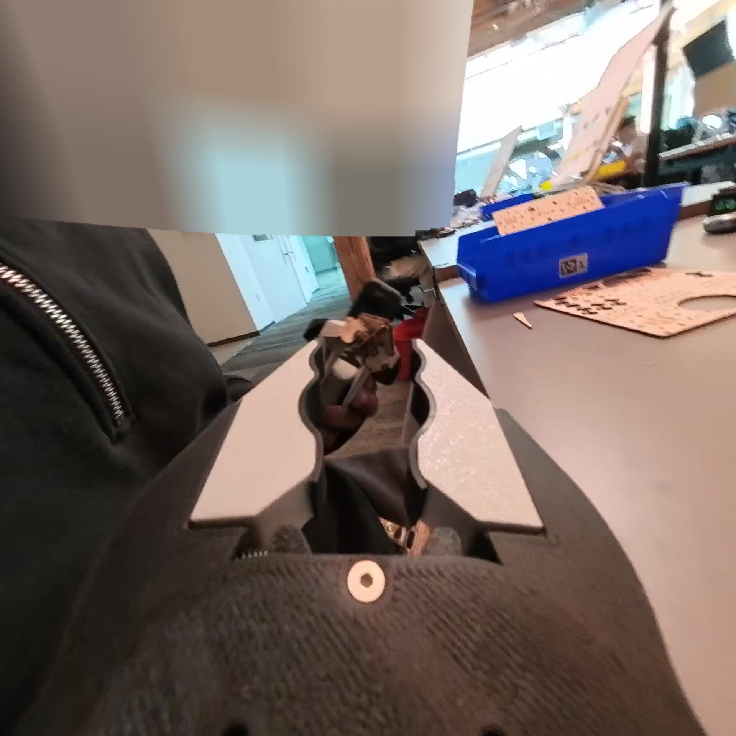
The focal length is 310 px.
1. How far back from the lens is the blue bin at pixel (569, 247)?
Its depth is about 0.468 metres.
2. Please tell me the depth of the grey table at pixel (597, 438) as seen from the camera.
Depth: 0.208 metres.
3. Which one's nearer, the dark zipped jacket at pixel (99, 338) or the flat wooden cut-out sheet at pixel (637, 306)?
Going with the dark zipped jacket.
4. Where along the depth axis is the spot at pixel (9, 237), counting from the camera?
About 0.138 metres from the camera.
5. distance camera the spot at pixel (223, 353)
The depth is 3.960 metres.
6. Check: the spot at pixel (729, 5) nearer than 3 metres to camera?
No
